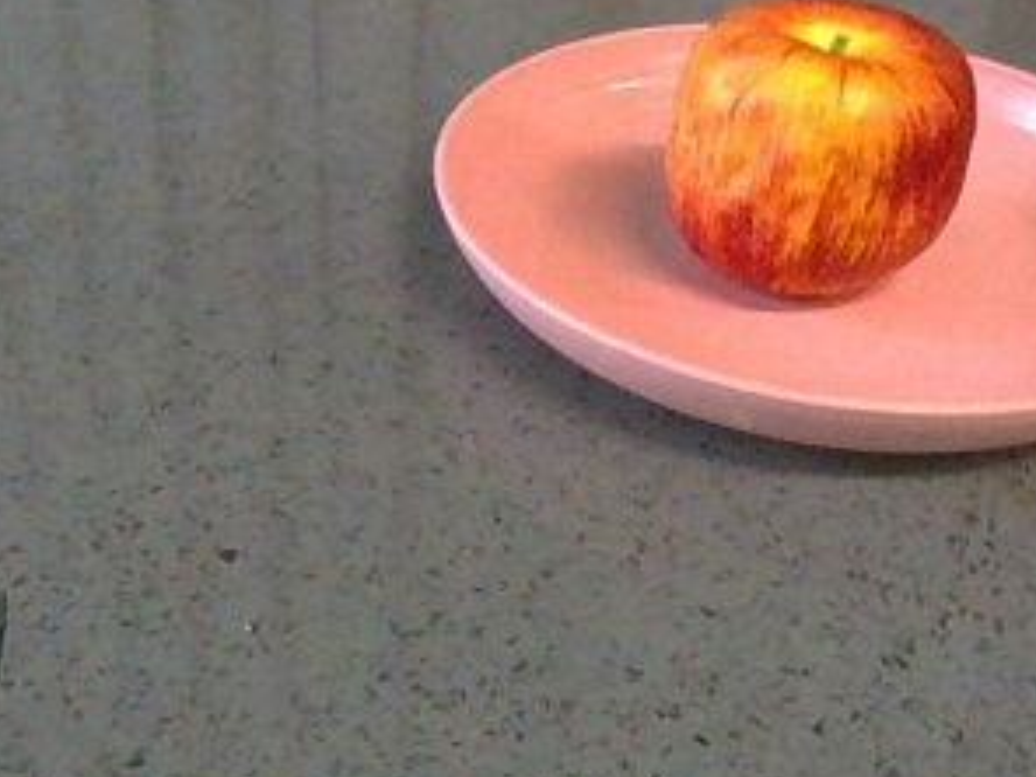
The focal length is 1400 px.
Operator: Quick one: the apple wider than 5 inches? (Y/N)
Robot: N
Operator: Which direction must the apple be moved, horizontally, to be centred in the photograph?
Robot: Left
